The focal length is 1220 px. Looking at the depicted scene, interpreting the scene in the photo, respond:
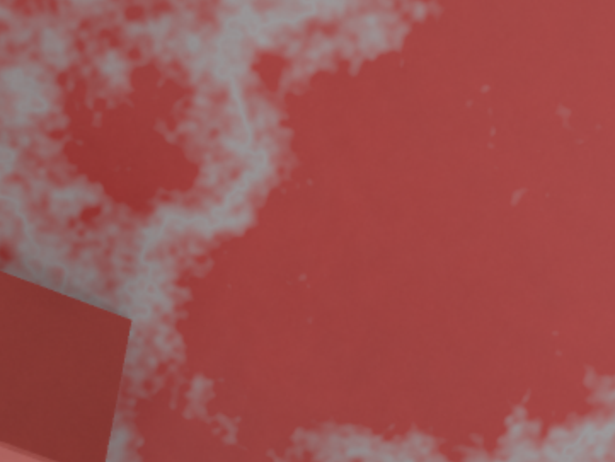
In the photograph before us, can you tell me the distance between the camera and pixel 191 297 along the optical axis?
0.681 ft

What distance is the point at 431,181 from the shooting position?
20.4cm

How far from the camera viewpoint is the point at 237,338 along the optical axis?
21.1 centimetres

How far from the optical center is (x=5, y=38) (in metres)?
0.192

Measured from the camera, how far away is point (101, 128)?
0.198 meters

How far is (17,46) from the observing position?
19.3 cm

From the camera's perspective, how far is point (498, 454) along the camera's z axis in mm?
220

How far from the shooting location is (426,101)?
7.88 inches
